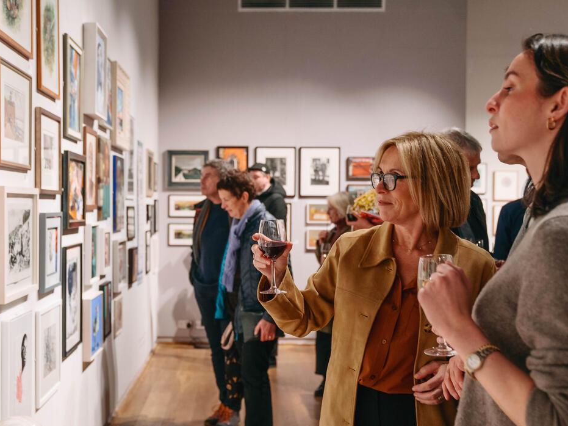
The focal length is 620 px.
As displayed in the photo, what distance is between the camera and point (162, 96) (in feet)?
24.6

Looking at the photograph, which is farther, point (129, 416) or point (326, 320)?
point (129, 416)

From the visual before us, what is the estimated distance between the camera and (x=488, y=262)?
1950 millimetres

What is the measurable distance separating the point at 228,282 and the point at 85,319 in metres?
0.91

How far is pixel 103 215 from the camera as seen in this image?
12.8 ft

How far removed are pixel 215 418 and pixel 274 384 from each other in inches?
50.1

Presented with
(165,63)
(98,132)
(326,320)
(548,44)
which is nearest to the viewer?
(548,44)

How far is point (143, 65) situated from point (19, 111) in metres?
3.99

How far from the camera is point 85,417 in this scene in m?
3.53

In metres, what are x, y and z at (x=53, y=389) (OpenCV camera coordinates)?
(-1.06, 0.81, 2.77)

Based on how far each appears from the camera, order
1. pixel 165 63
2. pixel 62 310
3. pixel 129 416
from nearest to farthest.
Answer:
pixel 62 310 < pixel 129 416 < pixel 165 63

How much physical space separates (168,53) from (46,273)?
211 inches

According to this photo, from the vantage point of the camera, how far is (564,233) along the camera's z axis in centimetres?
102

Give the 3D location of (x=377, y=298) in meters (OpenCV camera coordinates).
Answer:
(0.28, 0.26, 1.91)

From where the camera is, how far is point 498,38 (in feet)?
26.5

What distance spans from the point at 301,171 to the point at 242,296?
4.19 meters

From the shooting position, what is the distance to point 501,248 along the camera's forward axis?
302 centimetres

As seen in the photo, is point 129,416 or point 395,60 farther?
point 395,60

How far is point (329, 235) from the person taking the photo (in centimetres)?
538

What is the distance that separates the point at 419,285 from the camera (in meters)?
1.50

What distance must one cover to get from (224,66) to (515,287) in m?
6.90

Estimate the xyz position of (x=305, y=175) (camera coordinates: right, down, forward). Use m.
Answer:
(0.26, -0.46, 7.73)

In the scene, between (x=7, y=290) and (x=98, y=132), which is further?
(x=98, y=132)
